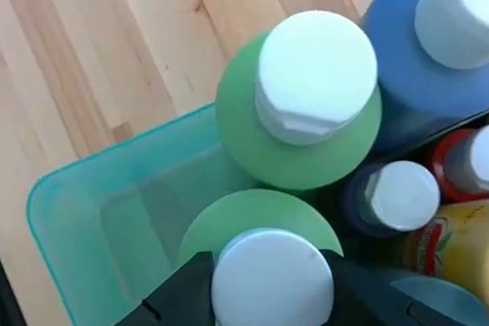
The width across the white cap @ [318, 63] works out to 2.6 cm.
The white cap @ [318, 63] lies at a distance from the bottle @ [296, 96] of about 0.9 cm.
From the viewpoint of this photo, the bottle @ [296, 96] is 8.8 cm away.
